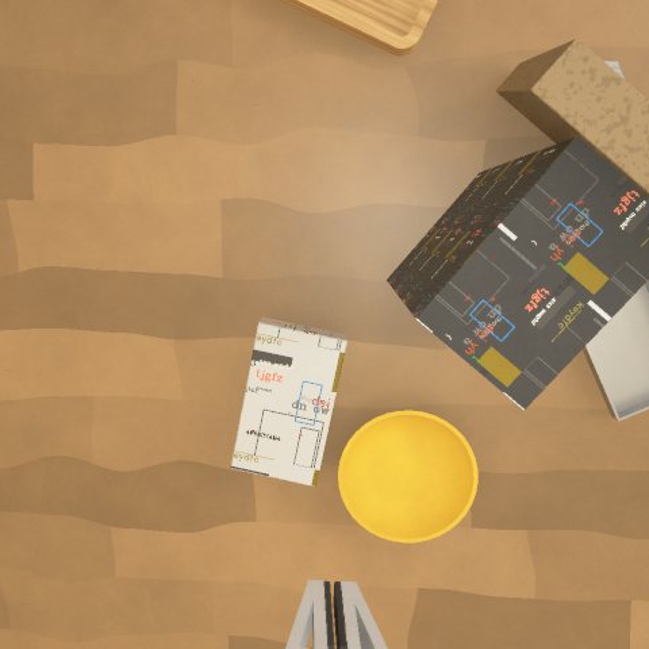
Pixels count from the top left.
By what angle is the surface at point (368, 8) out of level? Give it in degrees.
0°

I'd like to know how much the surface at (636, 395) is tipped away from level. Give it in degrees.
1°

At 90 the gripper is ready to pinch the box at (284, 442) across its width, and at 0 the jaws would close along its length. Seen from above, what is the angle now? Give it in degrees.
81°

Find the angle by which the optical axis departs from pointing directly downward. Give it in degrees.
9°

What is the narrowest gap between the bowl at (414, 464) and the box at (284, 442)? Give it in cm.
1.3 centimeters

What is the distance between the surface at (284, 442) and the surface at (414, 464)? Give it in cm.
9.7 centimeters

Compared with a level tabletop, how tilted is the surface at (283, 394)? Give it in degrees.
0°

